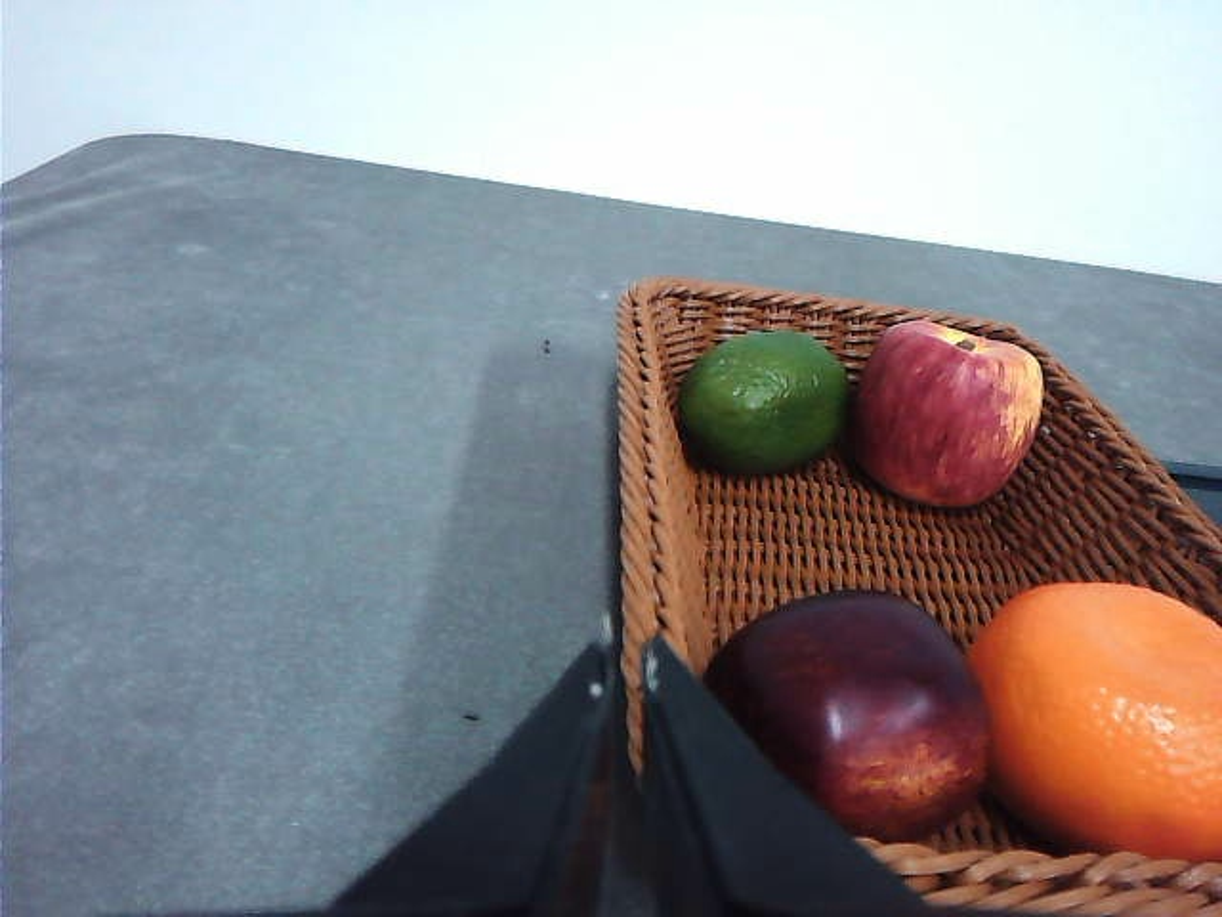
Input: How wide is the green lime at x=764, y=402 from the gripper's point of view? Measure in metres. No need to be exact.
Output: About 0.07 m
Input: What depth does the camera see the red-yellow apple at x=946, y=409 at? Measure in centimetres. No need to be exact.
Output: About 33 cm
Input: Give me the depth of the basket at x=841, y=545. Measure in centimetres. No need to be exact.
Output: About 34 cm
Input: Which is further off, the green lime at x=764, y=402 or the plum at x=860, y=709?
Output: The green lime
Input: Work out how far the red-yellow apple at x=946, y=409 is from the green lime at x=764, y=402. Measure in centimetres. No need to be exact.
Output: About 7 cm
